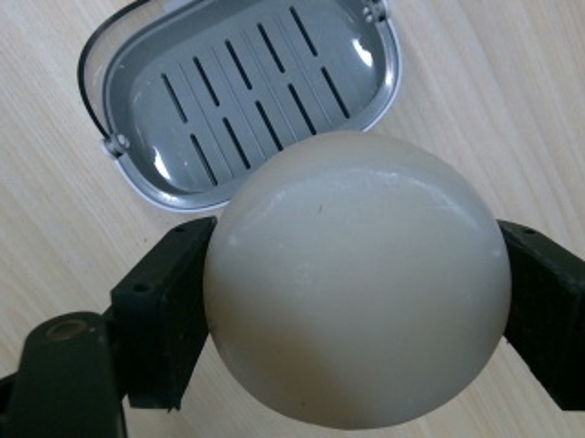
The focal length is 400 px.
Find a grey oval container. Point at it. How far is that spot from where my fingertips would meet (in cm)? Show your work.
Where the fingertips would meet: at (347, 241), depth ~ 11.2 cm
Grey oval container: at (220, 77), depth ~ 20.4 cm
Forward = object depth - fingertip depth = 20.4 - 11.2 = 9.2 cm
Right of the fingertips ~ -5.8 cm
Down from the fingertips ~ -7.9 cm
Straight-line distance = sqrt(forward**2 + right**2 + down**2) = sqrt(9.2**2 + (-5.8)**2 + (-7.9)**2) = 13.4 cm
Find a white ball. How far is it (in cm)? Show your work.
Position in the image: (357, 278)
Opposite edges: (205, 281), (509, 281)
Size in pixels = 509 - 205 = 304 px
Actual size ~ 6.2 cm
Depth = focal length * actual size / size in pixels = 400 * 6.2 / 304 = 8.2 cm
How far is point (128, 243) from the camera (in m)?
0.221
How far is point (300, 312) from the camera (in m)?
0.078
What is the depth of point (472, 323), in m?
0.079
